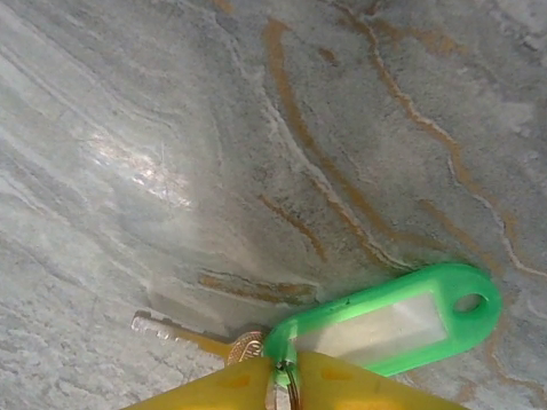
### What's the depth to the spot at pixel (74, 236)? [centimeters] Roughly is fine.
I'd say 9 centimeters.

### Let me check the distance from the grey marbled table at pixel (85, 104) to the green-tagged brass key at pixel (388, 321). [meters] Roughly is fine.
My estimate is 0.07 meters.

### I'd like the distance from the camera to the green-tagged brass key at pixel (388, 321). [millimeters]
Maybe 90 millimeters.

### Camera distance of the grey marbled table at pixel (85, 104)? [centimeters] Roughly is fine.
Somewhere near 8 centimeters.

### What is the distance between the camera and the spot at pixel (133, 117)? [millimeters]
Close to 77 millimeters.

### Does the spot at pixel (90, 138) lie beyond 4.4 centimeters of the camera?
yes

